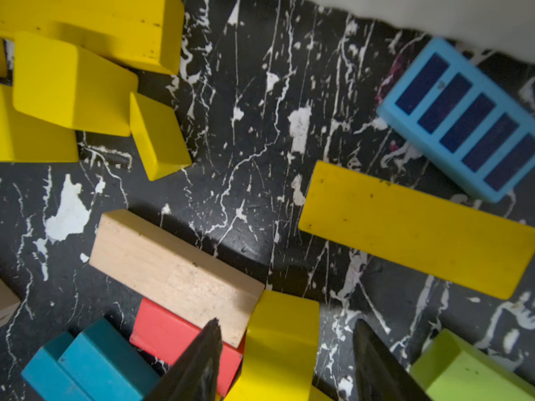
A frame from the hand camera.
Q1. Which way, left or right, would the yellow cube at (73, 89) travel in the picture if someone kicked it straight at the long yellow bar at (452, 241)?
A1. Right

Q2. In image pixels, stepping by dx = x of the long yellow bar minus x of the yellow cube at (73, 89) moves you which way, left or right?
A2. Right

